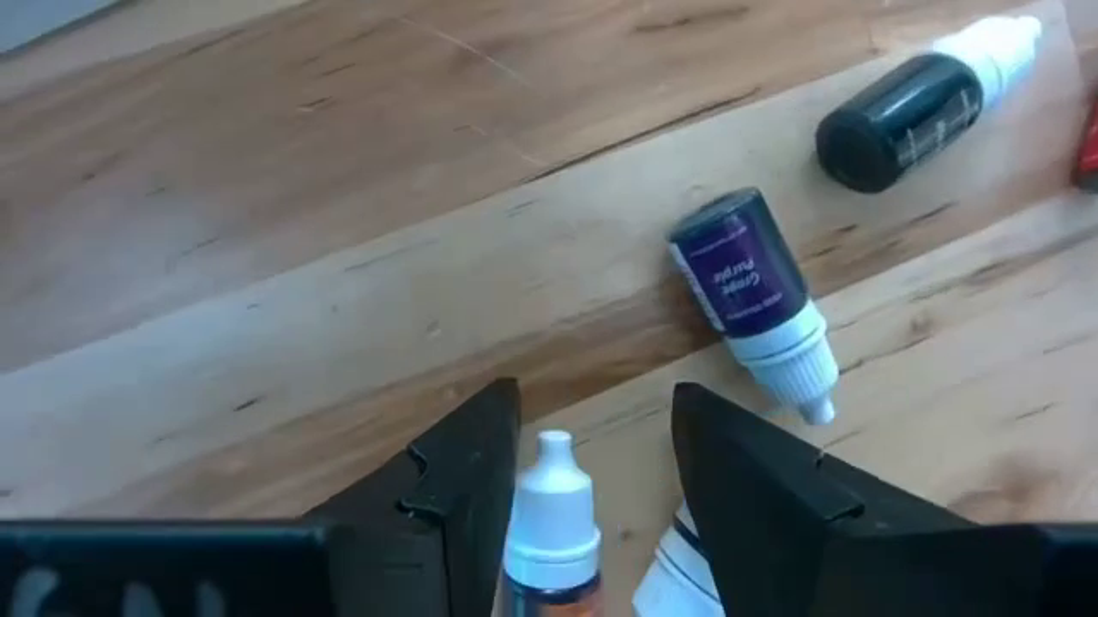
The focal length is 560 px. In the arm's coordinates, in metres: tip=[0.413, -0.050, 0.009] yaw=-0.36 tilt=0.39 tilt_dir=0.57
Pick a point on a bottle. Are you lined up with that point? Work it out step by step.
Bottle: pixel (553, 513)
Going straight down, the gripper lands at: (605, 410)
Error right in the image ≈ -0.013 m
Error up in the image ≈ -0.017 m
Image right, in the arm's axes = (cos(yaw), sin(yaw)) = (cos(-0.36), sin(-0.36)) = (0.936, -0.352)
Image up, in the arm's axes = (-sin(yaw), cos(yaw)) = (0.352, 0.936)
Move = error right × image right + error up × image up = -0.013 × (0.936, -0.352) + (-0.017) × (0.352, 0.936) = (-0.018, -0.011) m
Goal = tip + move = (0.413, -0.050) + (-0.018, -0.011) = (0.395, -0.061) m
Distance to move = √((-0.018)² + (-0.011)²) = 0.021 m
Lined up (within 0.02 m)? 0.021 ≥ 0.02, so no
